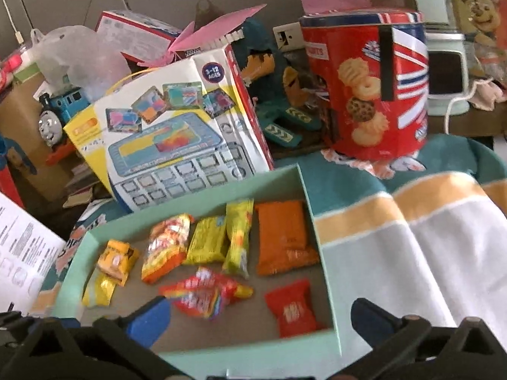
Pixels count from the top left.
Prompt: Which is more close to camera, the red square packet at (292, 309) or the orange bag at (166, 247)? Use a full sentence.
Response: The red square packet at (292, 309) and the orange bag at (166, 247) differ in depth, and the closer of them is the red square packet.

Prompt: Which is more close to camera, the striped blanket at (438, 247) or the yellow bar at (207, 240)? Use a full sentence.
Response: The striped blanket at (438, 247) and the yellow bar at (207, 240) differ in depth, and the closer of them is the striped blanket.

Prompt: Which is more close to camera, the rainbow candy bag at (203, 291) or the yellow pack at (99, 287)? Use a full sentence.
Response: The rainbow candy bag at (203, 291) and the yellow pack at (99, 287) differ in depth, and the closer of them is the rainbow candy bag.

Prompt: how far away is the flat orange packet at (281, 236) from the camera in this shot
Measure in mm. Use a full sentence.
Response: The flat orange packet at (281, 236) has a depth from the camera of 335 mm.

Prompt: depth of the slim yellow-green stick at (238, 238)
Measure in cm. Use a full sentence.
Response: In camera coordinates, the slim yellow-green stick at (238, 238) has a depth of 34.2 cm.

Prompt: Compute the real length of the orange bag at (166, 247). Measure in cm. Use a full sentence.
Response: The physical length of the orange bag at (166, 247) comes to roughly 9.1 cm.

